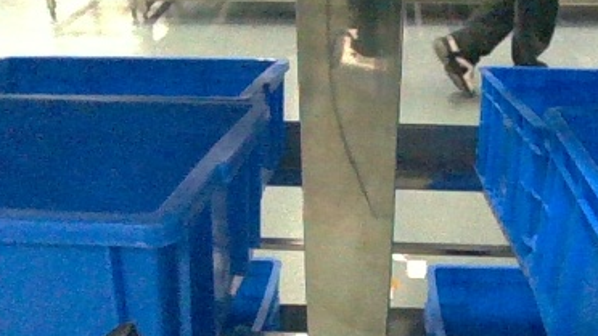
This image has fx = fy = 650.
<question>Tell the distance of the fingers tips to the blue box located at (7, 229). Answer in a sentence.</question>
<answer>It's 349 mm.</answer>
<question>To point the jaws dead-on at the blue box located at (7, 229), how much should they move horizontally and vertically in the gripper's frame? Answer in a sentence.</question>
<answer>It's 211 mm to the left and 143 mm down.</answer>
